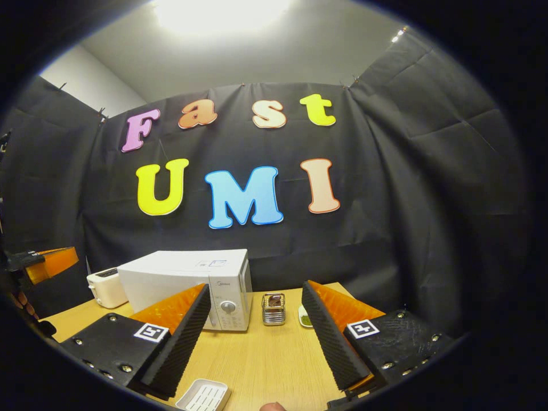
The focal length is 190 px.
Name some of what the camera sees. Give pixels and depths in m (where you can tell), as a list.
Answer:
- microwave (184, 279): 0.403 m
- dish (302, 315)
- wire basket (273, 309)
- white slotted tray (204, 396)

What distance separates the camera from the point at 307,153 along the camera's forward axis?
0.900m

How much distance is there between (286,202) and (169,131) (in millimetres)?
800

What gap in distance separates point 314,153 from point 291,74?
191.6cm

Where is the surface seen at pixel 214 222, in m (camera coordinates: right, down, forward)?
(-0.273, 0.089, 0.814)

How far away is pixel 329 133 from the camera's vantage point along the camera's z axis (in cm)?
92.8

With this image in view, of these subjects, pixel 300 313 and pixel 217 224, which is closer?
pixel 300 313

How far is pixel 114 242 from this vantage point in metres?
0.721

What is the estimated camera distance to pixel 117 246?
722 mm

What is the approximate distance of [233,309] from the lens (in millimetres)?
412

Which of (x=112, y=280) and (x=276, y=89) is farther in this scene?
(x=276, y=89)

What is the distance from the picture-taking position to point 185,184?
82.3 cm

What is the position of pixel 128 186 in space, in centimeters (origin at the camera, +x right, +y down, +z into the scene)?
(-79.7, -12.8, 77.9)

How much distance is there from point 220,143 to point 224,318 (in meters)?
0.872

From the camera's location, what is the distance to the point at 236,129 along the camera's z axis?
35.01 inches

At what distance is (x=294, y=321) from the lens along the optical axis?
0.469m

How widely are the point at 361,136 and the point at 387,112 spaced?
9.44 inches

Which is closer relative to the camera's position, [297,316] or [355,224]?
[297,316]
